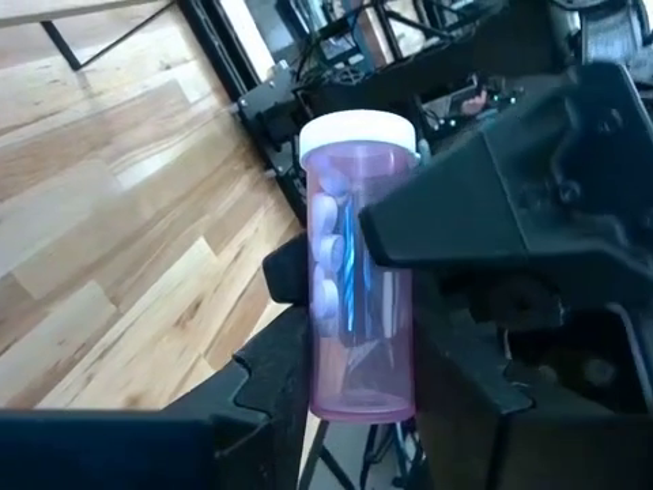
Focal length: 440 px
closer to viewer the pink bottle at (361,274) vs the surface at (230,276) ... pink bottle at (361,274)
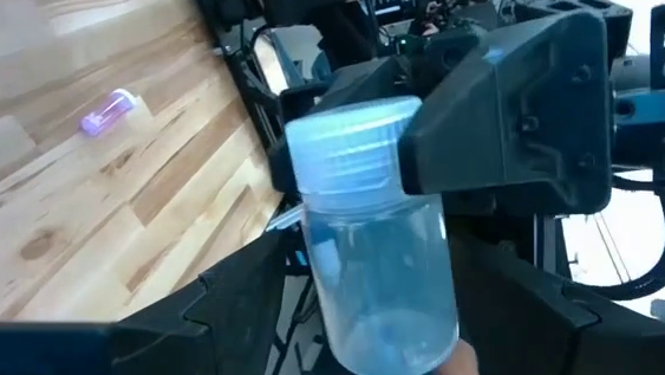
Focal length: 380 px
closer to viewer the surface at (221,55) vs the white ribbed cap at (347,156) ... white ribbed cap at (347,156)
